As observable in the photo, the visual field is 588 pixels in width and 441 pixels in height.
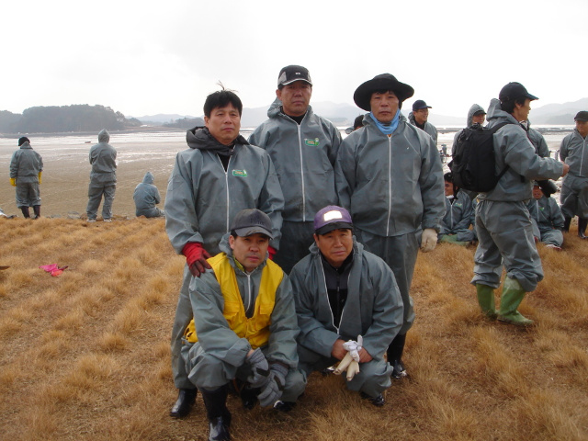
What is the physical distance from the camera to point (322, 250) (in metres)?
3.02

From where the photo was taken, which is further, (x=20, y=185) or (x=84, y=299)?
(x=20, y=185)

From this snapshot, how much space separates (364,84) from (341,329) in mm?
1851

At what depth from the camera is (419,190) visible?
3377 millimetres

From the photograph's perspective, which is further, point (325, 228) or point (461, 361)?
point (461, 361)

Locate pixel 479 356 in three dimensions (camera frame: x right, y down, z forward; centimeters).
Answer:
(158, 116, 366)

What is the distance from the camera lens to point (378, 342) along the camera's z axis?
2953mm

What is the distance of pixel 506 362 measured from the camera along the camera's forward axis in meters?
3.41

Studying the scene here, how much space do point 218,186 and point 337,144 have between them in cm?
111

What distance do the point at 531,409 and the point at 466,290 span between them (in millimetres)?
2762

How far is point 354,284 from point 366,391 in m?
0.76

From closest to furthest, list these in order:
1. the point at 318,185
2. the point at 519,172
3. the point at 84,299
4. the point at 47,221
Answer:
the point at 318,185, the point at 519,172, the point at 84,299, the point at 47,221

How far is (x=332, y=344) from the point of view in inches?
114

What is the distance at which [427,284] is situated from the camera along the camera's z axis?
18.4 ft

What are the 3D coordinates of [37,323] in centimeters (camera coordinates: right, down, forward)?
(-288, 116, 479)

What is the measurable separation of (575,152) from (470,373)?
20.8ft

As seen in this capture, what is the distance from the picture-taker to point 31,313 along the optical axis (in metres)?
4.98

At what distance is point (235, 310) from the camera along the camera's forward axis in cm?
277

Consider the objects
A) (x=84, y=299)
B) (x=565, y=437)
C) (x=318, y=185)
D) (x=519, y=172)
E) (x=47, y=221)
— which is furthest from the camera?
(x=47, y=221)

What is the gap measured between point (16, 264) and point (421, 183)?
663cm

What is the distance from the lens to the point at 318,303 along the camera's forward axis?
3.08 metres

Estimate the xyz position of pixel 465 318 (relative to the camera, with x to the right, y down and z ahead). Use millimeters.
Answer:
(1778, 1015, 4441)

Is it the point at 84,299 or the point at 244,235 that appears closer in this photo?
the point at 244,235
